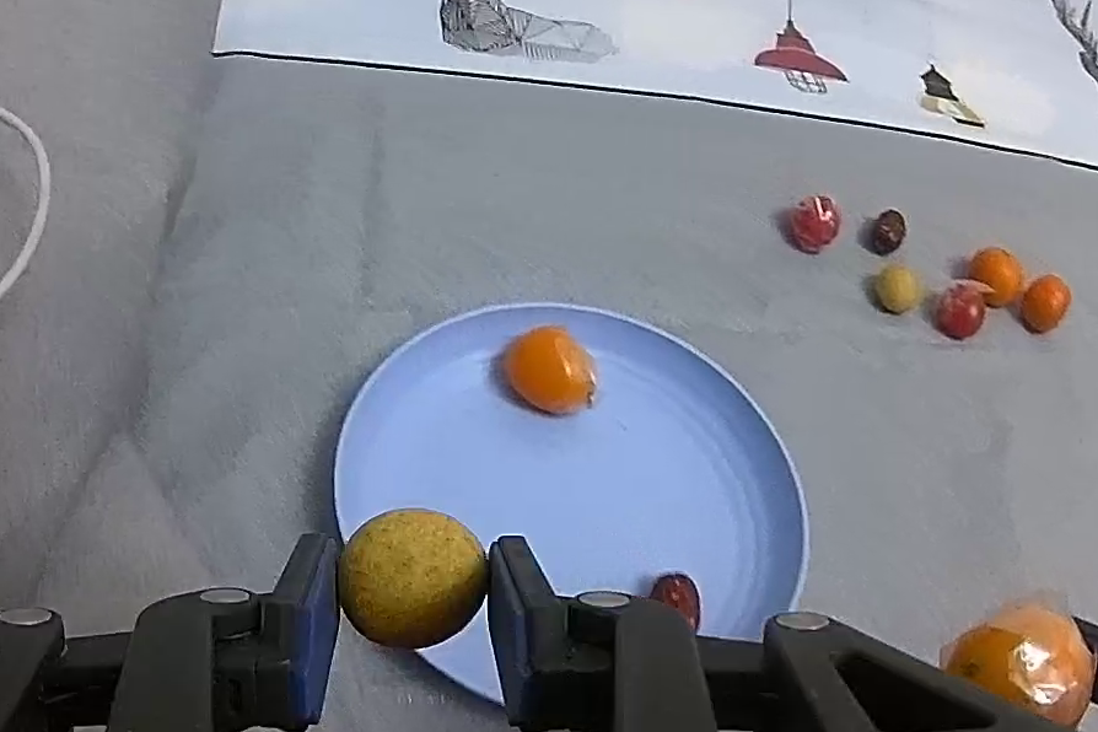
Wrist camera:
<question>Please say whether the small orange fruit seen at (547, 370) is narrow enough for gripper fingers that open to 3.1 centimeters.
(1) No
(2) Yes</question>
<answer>(1) No</answer>
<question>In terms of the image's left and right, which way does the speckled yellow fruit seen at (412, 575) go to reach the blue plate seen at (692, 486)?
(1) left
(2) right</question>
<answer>(2) right</answer>
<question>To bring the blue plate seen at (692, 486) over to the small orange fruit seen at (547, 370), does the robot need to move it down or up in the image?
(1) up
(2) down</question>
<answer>(1) up</answer>
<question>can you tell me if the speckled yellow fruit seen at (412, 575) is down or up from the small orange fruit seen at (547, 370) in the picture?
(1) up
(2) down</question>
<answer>(2) down</answer>
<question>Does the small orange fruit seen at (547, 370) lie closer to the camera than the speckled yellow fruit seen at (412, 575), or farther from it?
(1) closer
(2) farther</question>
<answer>(2) farther</answer>
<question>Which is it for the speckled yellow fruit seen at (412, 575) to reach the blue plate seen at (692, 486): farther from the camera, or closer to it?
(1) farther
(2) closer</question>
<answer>(1) farther</answer>
